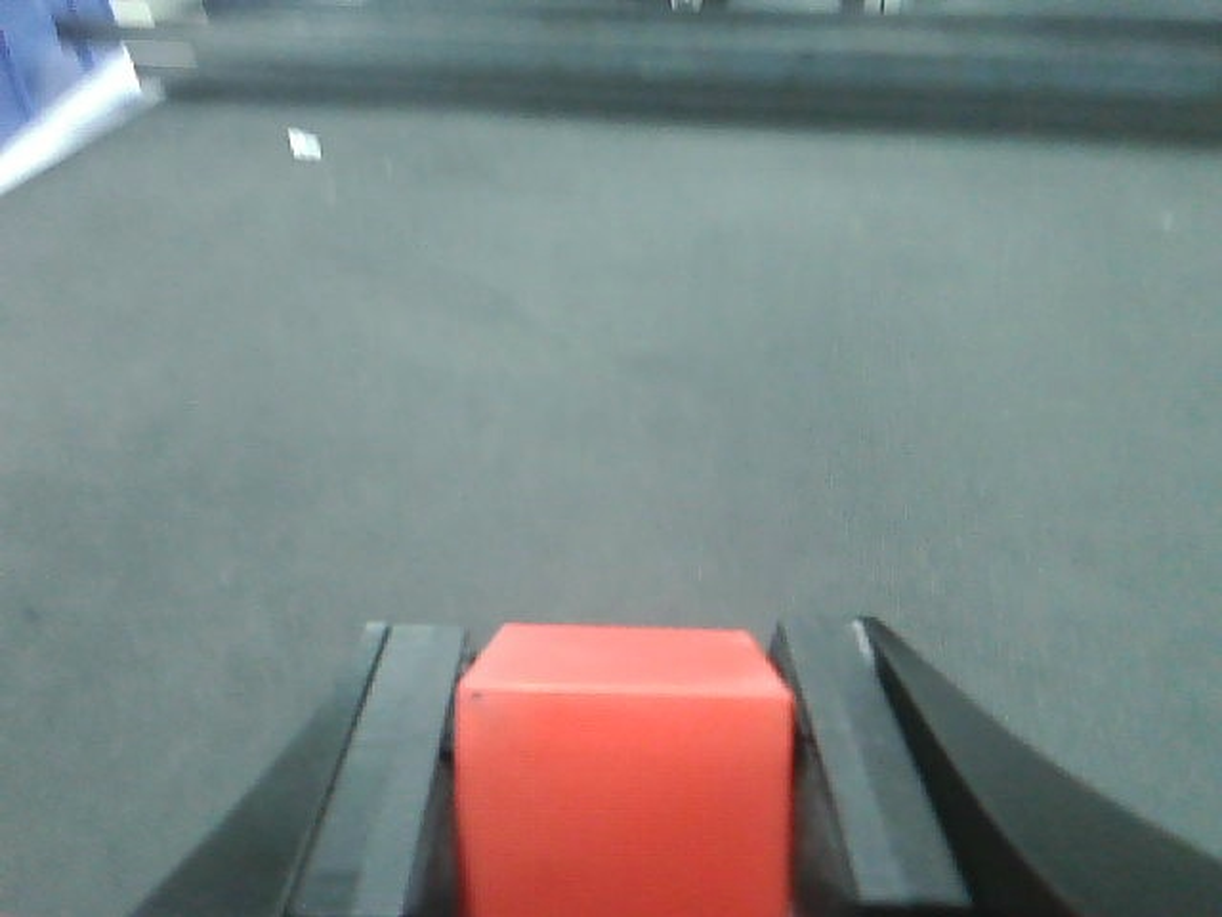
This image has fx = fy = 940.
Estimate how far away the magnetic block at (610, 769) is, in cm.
9.5
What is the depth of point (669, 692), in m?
0.096
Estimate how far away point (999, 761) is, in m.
0.085
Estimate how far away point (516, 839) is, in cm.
9.6
